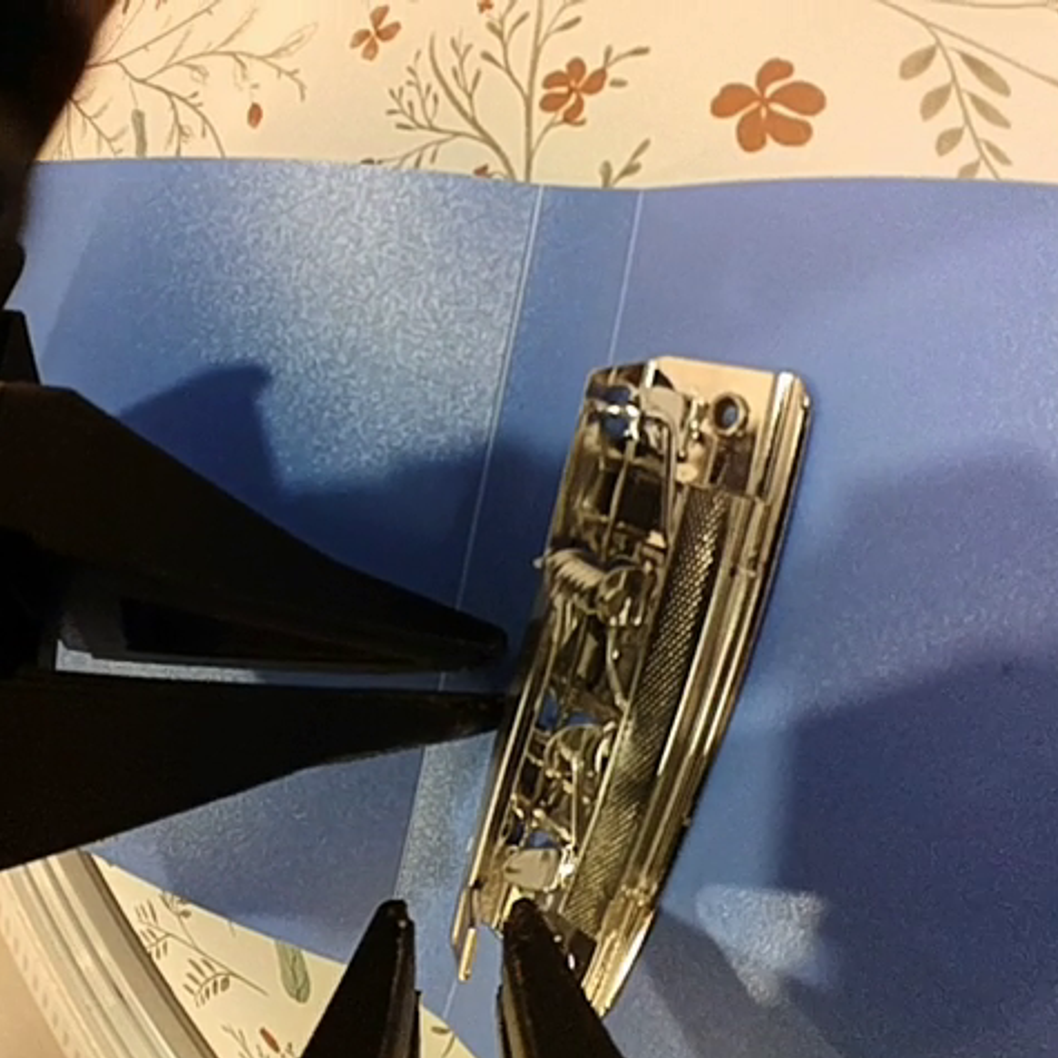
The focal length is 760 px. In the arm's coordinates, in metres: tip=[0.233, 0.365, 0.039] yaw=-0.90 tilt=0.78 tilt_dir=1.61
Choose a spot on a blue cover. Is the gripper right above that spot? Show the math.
Blue cover: at (914, 880)
Going straight down, the gripper lands at: (545, 863)
Error right in the picture ≈ 0.055 m
Error up in the picture ≈ 0.003 m
Picture right, in the arm's axes = (cos(yaw), sin(yaw)) = (cos(-0.90), sin(-0.90)) = (0.622, -0.783)
Picture up, in the arm's axes = (-sin(yaw), cos(yaw)) = (0.783, 0.622)
Move = error right × picture right + error up × picture up = 0.055 × (0.622, -0.783) + 0.003 × (0.783, 0.622) = (0.037, -0.041) m
New position = tip + move = (0.233, 0.365) + (0.037, -0.041) = (0.270, 0.324) m
Length of the move = √(0.037² + (-0.041)²) = 0.055 m
Lined up (within 0.02 m)? 0.055 ≥ 0.02, so no
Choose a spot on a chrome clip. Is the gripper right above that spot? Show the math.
Chrome clip: at (687, 455)
Going straight down, the gripper lands at: (545, 863)
Error right in the picture ≈ 0.020 m
Error up in the picture ≈ 0.062 m
Picture right, in the arm's axes = (cos(yaw), sin(yaw)) = (cos(-0.90), sin(-0.90)) = (0.622, -0.783)
Picture up, in the arm's axes = (-sin(yaw), cos(yaw)) = (0.783, 0.622)
Move = error right × picture right + error up × picture up = 0.020 × (0.622, -0.783) + 0.062 × (0.783, 0.622) = (0.061, 0.023) m
New position = tip + move = (0.233, 0.365) + (0.061, 0.023) = (0.294, 0.388) m
Length of the move = √(0.061² + 0.023²) = 0.065 m
Lined up (within 0.02 m)? 0.065 ≥ 0.02, so no
